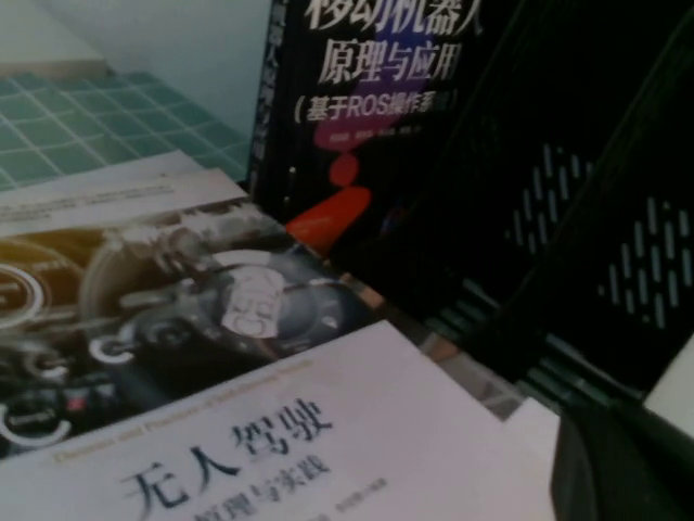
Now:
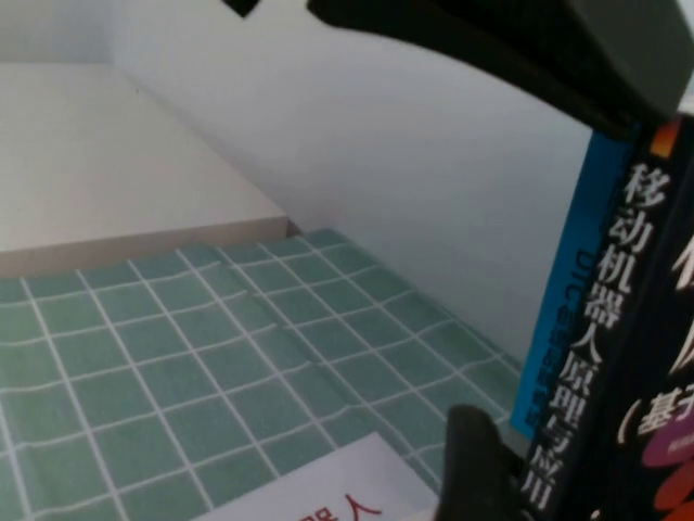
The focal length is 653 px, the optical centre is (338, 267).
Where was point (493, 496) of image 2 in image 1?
on the gripper
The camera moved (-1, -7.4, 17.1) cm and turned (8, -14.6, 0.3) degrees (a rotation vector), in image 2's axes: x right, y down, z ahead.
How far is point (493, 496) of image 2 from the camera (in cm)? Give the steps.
Match in image 1: it moves with the camera, so can't triangulate
Estimated depth ≈ 8.2 cm
